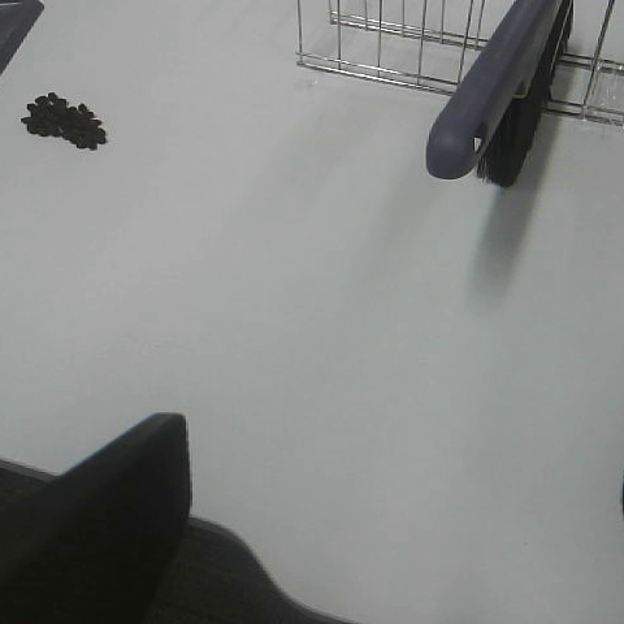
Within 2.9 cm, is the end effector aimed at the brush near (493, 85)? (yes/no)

No.

